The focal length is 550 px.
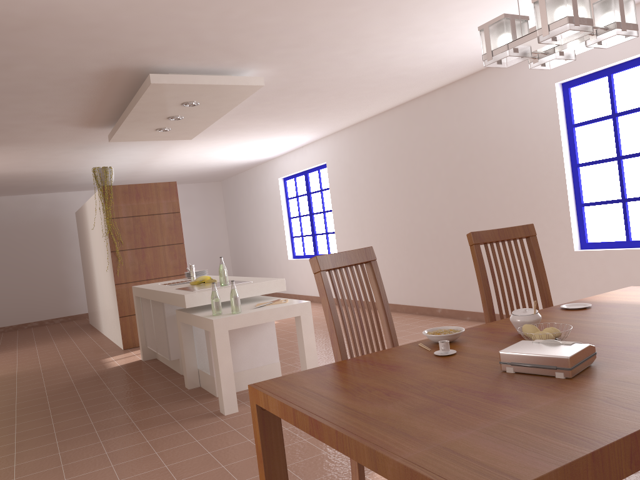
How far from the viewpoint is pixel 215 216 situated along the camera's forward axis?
481 inches

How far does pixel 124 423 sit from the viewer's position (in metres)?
3.79

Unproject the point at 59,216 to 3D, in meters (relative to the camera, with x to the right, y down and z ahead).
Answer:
(-5.05, -0.45, 10.73)

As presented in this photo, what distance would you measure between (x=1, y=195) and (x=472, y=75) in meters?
8.69

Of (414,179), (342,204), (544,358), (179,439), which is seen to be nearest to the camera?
(544,358)

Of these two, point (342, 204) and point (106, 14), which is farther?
point (342, 204)

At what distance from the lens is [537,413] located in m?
1.09

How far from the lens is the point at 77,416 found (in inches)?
161

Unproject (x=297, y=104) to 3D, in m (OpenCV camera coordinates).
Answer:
(-0.23, -1.43, 5.83)

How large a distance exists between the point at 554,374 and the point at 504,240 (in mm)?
1220

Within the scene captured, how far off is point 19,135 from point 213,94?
2.51m

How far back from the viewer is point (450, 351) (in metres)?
1.64

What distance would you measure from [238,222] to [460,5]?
28.0ft

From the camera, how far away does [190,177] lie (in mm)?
10975

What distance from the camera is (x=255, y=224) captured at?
35.7ft

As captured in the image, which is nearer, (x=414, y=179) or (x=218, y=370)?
(x=218, y=370)

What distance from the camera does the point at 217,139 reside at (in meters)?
7.28

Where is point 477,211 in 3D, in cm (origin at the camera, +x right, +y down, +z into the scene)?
(161, -29, 564)

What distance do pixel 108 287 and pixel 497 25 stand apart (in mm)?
6641

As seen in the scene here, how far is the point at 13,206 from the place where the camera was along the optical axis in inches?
408

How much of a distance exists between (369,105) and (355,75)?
1333 mm

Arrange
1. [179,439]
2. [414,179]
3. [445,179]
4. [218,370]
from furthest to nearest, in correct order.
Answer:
[414,179] > [445,179] > [218,370] > [179,439]

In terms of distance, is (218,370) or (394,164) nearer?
(218,370)
